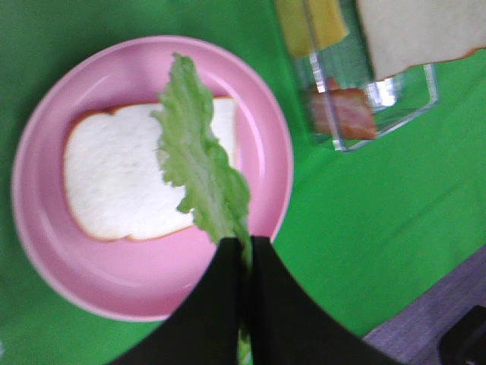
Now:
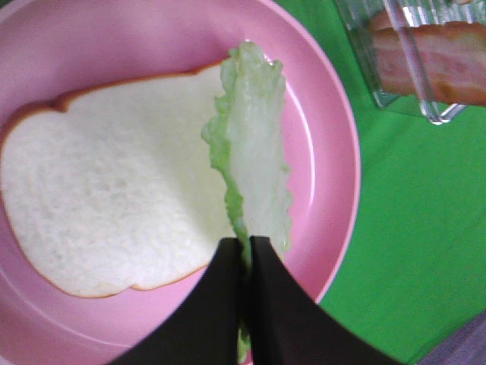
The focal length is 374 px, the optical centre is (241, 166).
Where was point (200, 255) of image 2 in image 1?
[176, 221]
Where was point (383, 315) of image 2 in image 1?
hidden
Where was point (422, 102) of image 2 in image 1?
[335, 138]
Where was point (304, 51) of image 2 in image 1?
[260, 98]
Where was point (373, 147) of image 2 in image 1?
[309, 172]
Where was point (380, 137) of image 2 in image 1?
[314, 165]
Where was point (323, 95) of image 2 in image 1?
[271, 128]
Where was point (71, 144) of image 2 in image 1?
[109, 135]
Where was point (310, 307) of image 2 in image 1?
on the gripper
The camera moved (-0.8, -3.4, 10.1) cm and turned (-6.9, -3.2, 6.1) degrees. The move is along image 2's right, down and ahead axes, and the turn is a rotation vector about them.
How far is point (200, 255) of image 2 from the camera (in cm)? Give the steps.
In image 1: (176, 221)
Lens distortion: small
With the camera's turn undone = (176, 221) rotated by (6.9, 3.2, -6.1) degrees = (202, 181)
Shift in y = 181 - 255 = -74 px
Pixels from centre = 181 - 166 = 15 px
Depth = (focal length · move down - pixels from centre · move ahead) / shift = (374 · (-3.4) - 15 · 10.1) / (-74) = (-1271.6 - 151.5) / (-74) = -1423.1 / (-74) = 19.2 cm
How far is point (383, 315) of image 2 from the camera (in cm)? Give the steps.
In image 1: hidden, so can't triangulate
Estimated depth ≈ 29.5 cm
